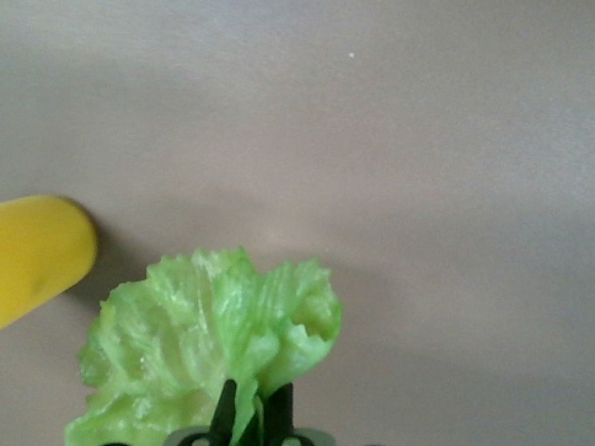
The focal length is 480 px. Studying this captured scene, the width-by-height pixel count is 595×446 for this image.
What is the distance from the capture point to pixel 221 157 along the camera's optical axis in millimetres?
209

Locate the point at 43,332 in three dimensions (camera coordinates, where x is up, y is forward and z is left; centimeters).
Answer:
(-5.5, 23.4, 12.7)

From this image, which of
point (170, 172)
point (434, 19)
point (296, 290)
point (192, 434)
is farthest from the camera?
point (170, 172)

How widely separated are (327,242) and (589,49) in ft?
0.427

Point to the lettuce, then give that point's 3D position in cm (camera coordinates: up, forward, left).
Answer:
(203, 334), at (-3.6, 15.0, 3.0)

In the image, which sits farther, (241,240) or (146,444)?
(241,240)

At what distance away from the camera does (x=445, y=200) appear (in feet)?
0.674

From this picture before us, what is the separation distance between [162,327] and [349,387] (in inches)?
4.23

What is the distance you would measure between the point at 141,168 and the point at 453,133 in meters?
0.136

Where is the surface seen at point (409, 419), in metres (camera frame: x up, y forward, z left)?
(-0.095, 0.226, -0.054)

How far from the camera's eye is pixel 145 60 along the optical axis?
0.204m

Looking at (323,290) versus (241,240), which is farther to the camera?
(241,240)

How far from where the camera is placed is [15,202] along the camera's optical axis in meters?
0.208

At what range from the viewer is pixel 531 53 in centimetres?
19.2

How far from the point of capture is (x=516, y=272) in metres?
0.209

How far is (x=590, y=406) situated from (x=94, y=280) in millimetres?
242

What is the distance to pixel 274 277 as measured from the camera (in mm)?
148

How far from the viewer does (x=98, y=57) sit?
8.07 inches
